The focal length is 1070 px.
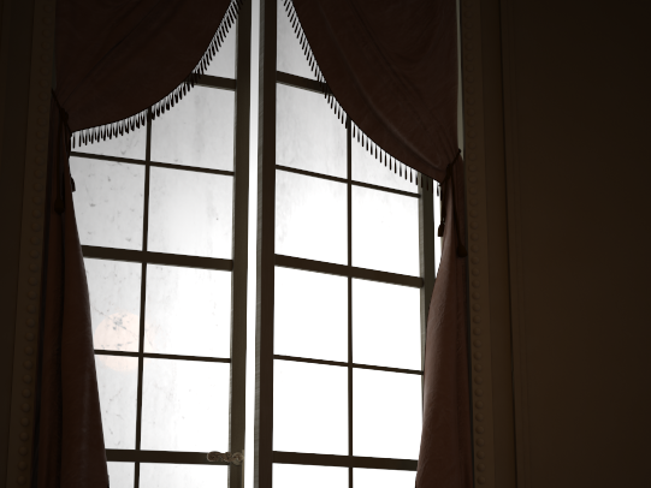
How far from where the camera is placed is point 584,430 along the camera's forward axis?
326 cm

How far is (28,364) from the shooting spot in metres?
2.86

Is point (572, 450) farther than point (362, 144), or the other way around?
point (362, 144)

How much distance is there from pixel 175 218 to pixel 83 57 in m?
0.56

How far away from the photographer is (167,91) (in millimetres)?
3318

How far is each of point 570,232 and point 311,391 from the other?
99cm

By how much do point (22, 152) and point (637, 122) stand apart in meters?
1.96

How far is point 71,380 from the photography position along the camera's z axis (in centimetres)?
278

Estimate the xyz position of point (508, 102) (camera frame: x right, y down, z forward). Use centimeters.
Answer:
(60, -46, 357)

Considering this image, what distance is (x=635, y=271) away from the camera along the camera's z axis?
342 cm

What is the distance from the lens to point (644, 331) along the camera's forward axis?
3.36 metres

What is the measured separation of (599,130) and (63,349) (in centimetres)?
188

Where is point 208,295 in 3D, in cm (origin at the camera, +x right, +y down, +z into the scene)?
(-37, 16, 338)

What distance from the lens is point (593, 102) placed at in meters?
3.60

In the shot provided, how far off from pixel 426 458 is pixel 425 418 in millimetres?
123

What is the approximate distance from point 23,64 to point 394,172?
126 centimetres

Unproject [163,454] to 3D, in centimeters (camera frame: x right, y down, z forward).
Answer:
(-49, 63, 317)

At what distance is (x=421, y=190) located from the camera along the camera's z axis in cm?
371

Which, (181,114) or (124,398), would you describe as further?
(181,114)

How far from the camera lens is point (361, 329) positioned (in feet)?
11.3

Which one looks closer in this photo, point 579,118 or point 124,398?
point 124,398
